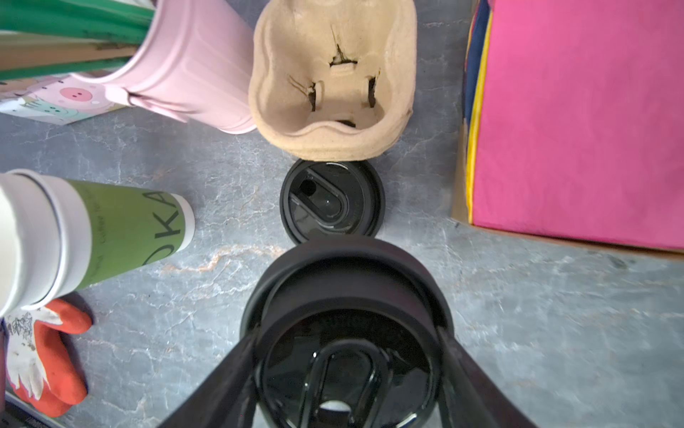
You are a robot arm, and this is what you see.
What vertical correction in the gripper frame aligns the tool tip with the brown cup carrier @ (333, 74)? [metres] Up: 0.091 metres.
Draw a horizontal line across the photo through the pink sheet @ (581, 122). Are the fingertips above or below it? Below.
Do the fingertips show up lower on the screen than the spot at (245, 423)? No.
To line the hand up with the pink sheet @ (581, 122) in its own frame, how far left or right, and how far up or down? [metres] Right: 0.129 metres and up: 0.068 metres.
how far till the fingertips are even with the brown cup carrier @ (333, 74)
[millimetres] About 147 millimetres.
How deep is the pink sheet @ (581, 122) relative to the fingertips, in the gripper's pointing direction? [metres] About 0.076 metres.
